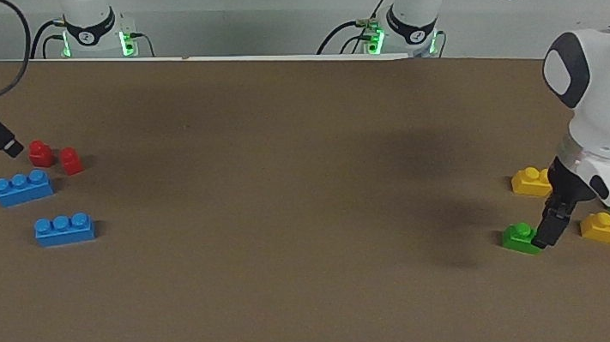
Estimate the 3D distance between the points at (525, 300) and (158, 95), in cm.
83.0
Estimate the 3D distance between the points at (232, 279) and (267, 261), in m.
0.071
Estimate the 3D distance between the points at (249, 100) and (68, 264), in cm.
50.7
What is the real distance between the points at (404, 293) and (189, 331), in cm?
37.6
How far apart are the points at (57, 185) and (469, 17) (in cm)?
163.5
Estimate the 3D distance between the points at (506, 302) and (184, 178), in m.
0.626
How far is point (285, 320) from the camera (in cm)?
88.6
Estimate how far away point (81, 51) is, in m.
1.323
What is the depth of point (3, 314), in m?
0.883
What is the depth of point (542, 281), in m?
0.931
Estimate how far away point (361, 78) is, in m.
1.218
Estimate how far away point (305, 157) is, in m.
1.083
